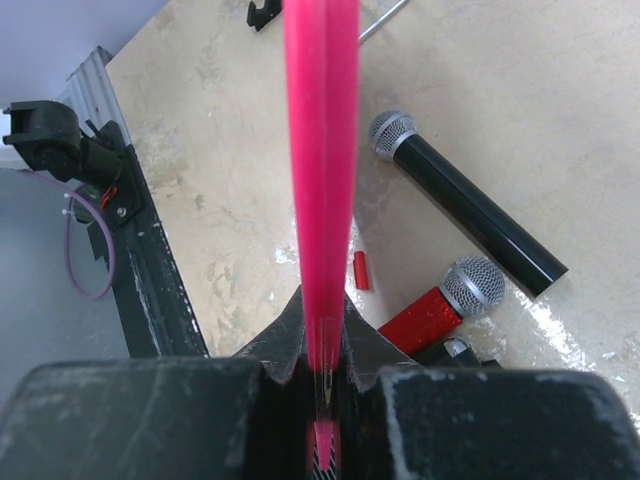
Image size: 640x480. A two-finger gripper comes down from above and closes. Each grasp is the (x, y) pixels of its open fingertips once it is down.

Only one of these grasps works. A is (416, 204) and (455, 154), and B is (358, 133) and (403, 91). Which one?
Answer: A

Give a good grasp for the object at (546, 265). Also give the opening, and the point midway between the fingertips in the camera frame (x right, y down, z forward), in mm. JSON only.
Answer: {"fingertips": [[437, 219], [482, 181]], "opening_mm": 55, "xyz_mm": [127, -44, 379]}

